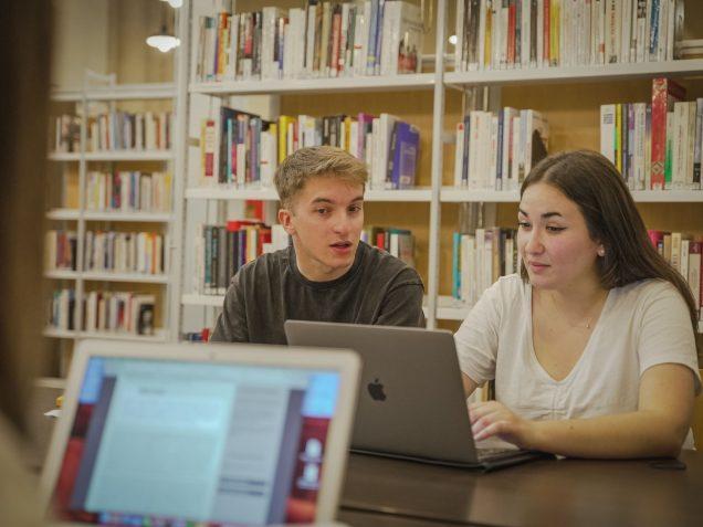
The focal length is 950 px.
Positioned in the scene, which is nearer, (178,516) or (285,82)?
(178,516)

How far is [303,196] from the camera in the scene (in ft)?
8.04

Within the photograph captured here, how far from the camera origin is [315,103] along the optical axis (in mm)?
3936

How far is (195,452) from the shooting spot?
88 centimetres

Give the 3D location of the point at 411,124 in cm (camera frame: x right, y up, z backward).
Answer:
(24, 55, -376)

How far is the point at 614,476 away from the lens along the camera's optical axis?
1.50 metres

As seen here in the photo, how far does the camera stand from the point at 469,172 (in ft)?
11.1

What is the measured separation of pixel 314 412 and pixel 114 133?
19.2 feet

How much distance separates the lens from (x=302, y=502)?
0.87 meters

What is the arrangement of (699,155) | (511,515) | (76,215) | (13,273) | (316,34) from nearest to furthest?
(13,273) → (511,515) → (699,155) → (316,34) → (76,215)

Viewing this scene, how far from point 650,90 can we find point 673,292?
5.17 feet

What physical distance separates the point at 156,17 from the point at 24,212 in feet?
22.0

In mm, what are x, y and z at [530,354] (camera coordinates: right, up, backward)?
(390, -198, -2070)

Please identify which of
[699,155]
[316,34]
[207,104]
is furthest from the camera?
[207,104]

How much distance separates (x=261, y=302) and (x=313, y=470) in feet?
5.16

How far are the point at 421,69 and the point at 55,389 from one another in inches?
78.6

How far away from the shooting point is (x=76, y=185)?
661cm

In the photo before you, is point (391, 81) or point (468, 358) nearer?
point (468, 358)

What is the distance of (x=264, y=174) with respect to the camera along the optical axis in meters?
3.71

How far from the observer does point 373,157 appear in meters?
3.53

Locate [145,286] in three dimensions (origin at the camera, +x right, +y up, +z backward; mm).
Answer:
(-1421, -160, -6535)

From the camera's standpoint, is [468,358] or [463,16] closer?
[468,358]

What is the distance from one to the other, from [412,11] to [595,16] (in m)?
0.70
